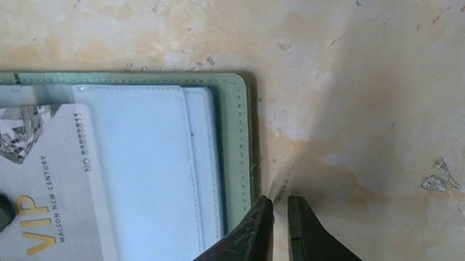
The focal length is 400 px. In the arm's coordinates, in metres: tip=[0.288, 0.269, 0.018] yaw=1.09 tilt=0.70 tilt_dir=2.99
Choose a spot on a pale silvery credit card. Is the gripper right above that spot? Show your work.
Pale silvery credit card: pixel (21, 150)
Going straight down, the gripper lands at: (284, 200)
Offset right in the image ≈ -0.106 m
Offset up in the image ≈ 0.016 m
Image right, in the arm's axes = (cos(yaw), sin(yaw)) = (cos(1.09), sin(1.09)) = (0.462, 0.887)
Image up, in the arm's axes = (-sin(yaw), cos(yaw)) = (-0.887, 0.462)
Move = offset right × image right + offset up × image up = -0.106 × (0.462, 0.887) + 0.016 × (-0.887, 0.462) = (-0.063, -0.087) m
Goal = tip + move = (0.288, 0.269) + (-0.063, -0.087) = (0.225, 0.182) m
Length of the move = √((-0.063)² + (-0.087)²) = 0.107 m
Lined up (within 0.02 m)? 0.107 ≥ 0.02, so no
